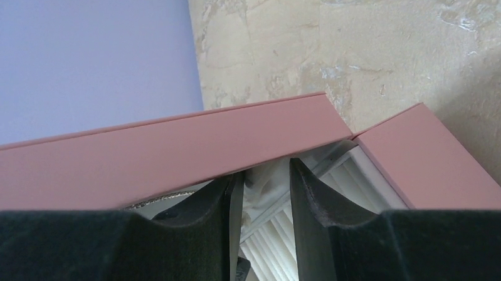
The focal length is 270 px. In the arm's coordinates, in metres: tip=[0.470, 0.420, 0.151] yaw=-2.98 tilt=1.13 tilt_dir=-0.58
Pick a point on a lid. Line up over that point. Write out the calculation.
Lid: at (187, 150)
Going straight down, the gripper lands at: (269, 162)
Error right in the picture ≈ 0.016 m, ignoring height (the point only appears left of the landing spot because of the viewpoint)
Error up in the picture ≈ 0.019 m
Picture right, in the arm's axes = (cos(yaw), sin(yaw)) = (cos(-2.98), sin(-2.98)) = (-0.987, -0.161)
Picture up, in the arm's axes = (-sin(yaw), cos(yaw)) = (0.161, -0.987)
Move = error right * picture right + error up * picture up = 0.016 * (-0.987, -0.161) + 0.019 * (0.161, -0.987) = (-0.013, -0.021) m
Goal = tip + move = (0.470, 0.420) + (-0.013, -0.021) = (0.457, 0.399) m
Length of the move = sqrt((-0.013)^2 + (-0.021)^2) = 0.025 m
Lined up before the move (within 0.02 m)? 0.025 >= 0.02, so no
